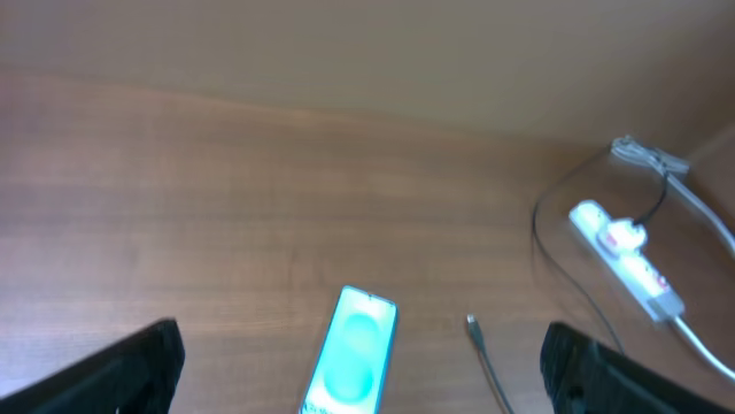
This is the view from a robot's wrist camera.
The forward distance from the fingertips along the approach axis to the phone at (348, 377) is 184 mm.
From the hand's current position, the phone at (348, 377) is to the left.
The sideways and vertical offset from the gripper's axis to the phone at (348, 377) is 19 mm to the left and 239 mm down.
